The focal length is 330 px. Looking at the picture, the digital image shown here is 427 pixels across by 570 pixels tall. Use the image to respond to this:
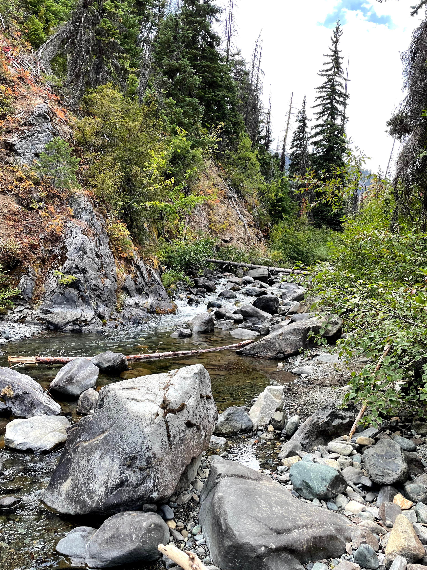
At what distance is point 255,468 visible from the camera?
3621mm

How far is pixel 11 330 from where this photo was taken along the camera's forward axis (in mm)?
7945

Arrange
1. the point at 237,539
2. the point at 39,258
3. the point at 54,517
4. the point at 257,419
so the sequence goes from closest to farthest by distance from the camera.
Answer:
the point at 237,539, the point at 54,517, the point at 257,419, the point at 39,258

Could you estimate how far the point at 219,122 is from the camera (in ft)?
84.4

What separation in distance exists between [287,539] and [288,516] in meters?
0.18

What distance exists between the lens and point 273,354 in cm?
801

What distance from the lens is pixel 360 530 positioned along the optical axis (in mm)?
2459

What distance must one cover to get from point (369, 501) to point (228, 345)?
6218mm

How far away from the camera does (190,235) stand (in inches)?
798

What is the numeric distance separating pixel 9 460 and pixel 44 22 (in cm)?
2014

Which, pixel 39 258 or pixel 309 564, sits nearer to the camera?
pixel 309 564

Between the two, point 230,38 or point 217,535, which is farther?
point 230,38

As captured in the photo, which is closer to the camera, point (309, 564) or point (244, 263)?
point (309, 564)

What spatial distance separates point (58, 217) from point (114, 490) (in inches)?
365

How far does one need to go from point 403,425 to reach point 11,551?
3.90m

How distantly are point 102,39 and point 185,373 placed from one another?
15239 mm

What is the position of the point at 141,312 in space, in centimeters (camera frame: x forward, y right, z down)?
(1097, -238, 91)

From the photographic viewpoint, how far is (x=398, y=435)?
11.6ft

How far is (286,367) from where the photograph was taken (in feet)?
24.0

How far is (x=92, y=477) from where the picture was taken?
2.71m

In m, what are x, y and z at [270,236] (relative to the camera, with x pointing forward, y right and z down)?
(29.16, 5.01, -4.26)

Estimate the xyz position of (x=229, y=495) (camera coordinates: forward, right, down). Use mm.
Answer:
(2516, 123, 1598)

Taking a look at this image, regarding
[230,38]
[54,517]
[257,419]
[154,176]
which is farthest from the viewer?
[230,38]
